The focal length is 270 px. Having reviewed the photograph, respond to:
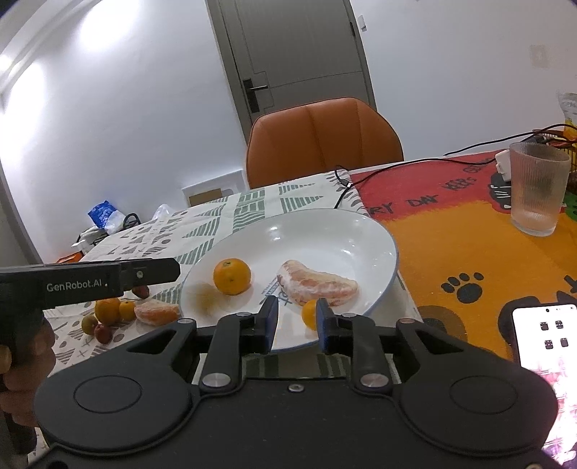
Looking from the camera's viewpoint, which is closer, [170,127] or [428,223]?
[428,223]

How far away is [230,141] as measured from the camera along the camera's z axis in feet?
5.436

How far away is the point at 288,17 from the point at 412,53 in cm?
90.6

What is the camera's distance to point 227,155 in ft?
5.564

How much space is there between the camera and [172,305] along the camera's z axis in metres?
0.269

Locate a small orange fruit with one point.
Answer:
[309, 314]

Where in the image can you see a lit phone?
(544, 334)

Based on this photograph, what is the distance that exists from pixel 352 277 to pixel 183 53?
6.022 feet

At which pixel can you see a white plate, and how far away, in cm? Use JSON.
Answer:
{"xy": [324, 231], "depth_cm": 30.6}

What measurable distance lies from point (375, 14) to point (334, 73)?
515mm

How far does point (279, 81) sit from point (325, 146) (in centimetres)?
98.5

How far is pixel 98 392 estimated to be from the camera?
42 millimetres

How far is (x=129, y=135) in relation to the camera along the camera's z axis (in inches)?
61.66

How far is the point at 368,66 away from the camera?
1427 millimetres

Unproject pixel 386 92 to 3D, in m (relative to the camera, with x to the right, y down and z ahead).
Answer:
(0.518, -0.841, 1.334)

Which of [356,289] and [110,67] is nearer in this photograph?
[356,289]

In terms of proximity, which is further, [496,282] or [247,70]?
[247,70]

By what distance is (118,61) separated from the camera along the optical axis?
4.224 ft

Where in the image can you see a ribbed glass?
[537,188]

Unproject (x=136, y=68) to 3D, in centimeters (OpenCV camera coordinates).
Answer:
(-110.5, -117.0, 133.9)

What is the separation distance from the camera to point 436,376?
0.053 meters

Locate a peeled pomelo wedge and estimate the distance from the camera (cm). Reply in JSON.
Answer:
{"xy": [317, 287], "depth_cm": 22.3}

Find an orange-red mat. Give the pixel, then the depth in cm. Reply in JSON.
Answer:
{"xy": [468, 253], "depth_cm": 25.0}
